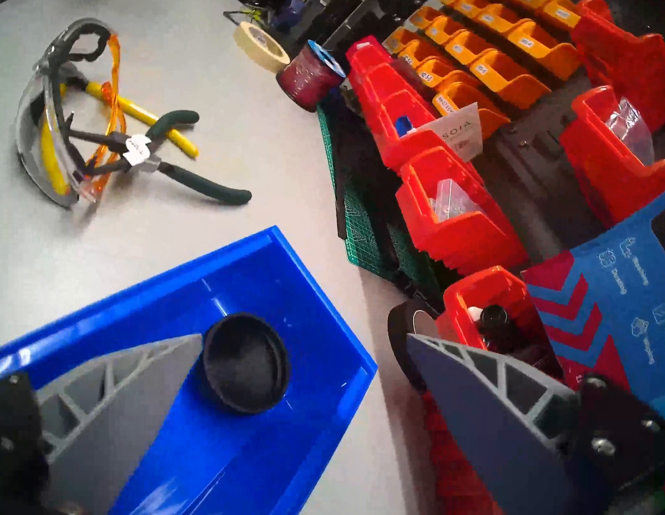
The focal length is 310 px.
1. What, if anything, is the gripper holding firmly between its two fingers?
Nothing; its fingers are open.
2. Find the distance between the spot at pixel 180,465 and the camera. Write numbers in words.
Fourteen centimetres.
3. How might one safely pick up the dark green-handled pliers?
Grasp them by the handles.
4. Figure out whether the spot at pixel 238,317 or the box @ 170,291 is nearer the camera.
The box @ 170,291.
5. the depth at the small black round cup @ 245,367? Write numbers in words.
Seventeen centimetres.
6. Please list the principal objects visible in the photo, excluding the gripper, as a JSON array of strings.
["safety glasses", "pliers with dark green handles", "blue bin", "black round cup-like object", "red bins", "orange bins", "roll of tape", "dark red spool", "green mat", "blue package with red chevrons"]
